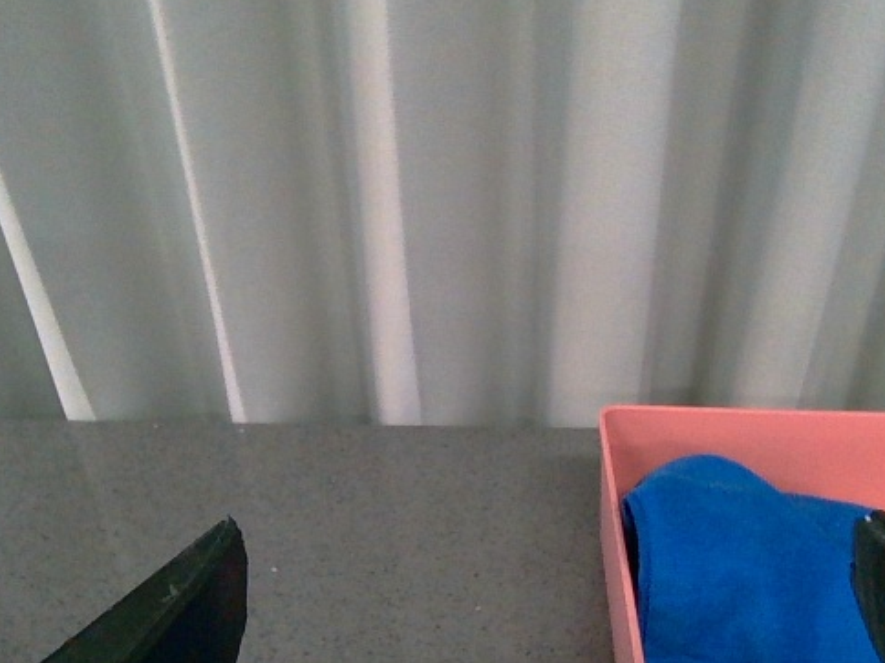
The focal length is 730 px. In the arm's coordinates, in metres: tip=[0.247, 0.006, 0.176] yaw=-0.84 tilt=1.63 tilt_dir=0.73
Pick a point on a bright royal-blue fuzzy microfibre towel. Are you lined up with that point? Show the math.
Bright royal-blue fuzzy microfibre towel: at (767, 627)
Where the gripper would land if lowered vertically: below the picture
Offset right in the picture ≈ 0.134 m
Offset up in the picture ≈ 0.186 m
Picture right, in the arm's axes = (cos(yaw), sin(yaw)) = (cos(-0.84), sin(-0.84)) = (0.667, -0.745)
Picture up, in the arm's axes = (-sin(yaw), cos(yaw)) = (0.745, 0.667)
Move = offset right × picture right + offset up × picture up = 0.134 × (0.667, -0.745) + 0.186 × (0.745, 0.667) = (0.228, 0.024) m
Target = tip + move = (0.247, 0.006) + (0.228, 0.024) = (0.475, 0.030) m
Distance to move = √(0.228² + 0.024²) = 0.229 m
Lined up (within 0.02 m)? 0.229 ≥ 0.02, so no
